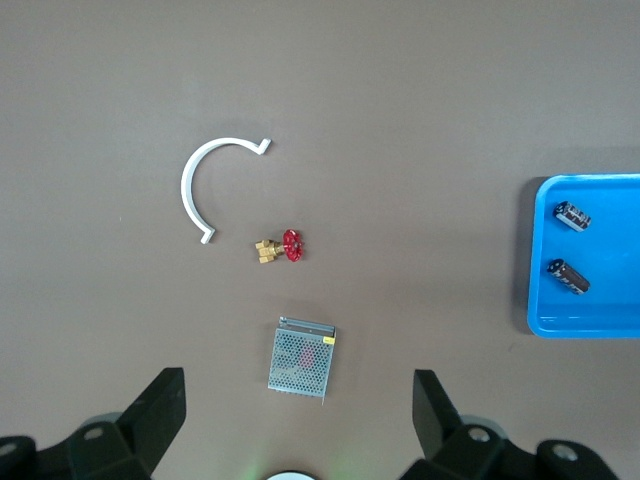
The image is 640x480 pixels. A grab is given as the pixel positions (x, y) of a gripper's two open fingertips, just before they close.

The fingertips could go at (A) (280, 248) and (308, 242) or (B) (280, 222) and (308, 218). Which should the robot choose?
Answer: A

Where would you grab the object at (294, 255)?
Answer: [[280, 246], [307, 241]]

